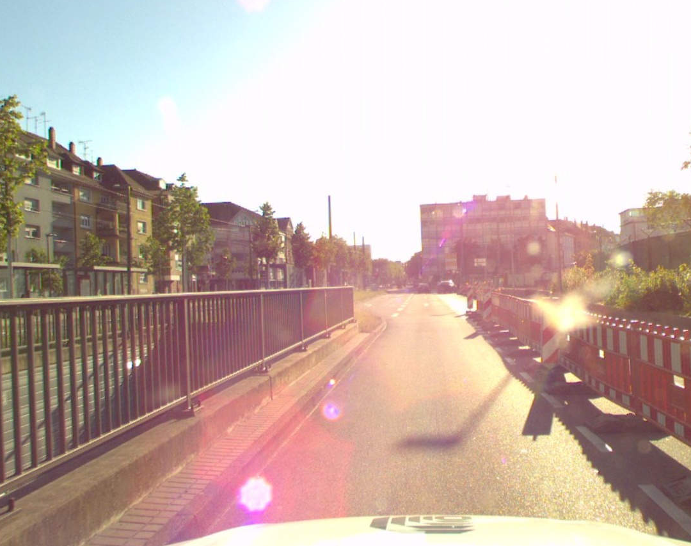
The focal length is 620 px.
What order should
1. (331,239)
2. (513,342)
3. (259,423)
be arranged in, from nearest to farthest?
(259,423), (513,342), (331,239)

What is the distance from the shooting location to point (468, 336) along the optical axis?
669 inches

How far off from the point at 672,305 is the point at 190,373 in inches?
446

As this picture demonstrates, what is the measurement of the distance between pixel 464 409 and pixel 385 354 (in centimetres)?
593

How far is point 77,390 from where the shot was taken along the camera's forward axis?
387cm

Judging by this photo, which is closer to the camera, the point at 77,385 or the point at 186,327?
the point at 77,385

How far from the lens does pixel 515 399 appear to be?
309 inches

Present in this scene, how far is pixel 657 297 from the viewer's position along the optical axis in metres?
13.4

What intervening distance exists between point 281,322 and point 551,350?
166 inches

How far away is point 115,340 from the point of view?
4.31 m

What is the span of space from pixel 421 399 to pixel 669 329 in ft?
22.9

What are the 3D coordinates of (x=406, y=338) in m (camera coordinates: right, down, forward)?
(1.77, 1.79, 17.10)

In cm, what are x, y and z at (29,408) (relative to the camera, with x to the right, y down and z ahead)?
(-162, 70, 344)

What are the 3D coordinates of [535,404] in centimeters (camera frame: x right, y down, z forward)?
(238, 161, 749)

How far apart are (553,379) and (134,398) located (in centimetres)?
642

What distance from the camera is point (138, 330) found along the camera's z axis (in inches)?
184

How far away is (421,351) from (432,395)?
5.46 m

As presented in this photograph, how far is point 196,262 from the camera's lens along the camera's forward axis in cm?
6436

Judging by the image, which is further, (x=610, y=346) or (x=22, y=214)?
(x=22, y=214)

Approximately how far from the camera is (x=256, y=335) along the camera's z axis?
305 inches

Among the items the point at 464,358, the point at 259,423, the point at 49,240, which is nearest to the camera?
the point at 259,423

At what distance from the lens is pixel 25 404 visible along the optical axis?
3.41 m

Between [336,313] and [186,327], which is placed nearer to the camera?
[186,327]
